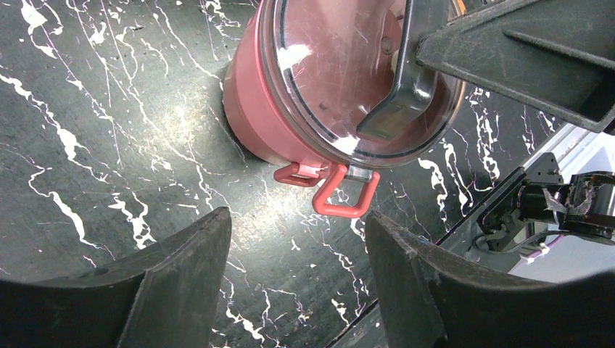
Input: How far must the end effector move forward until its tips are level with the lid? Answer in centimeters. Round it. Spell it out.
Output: Nine centimetres.
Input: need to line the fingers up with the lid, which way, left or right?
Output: Right.
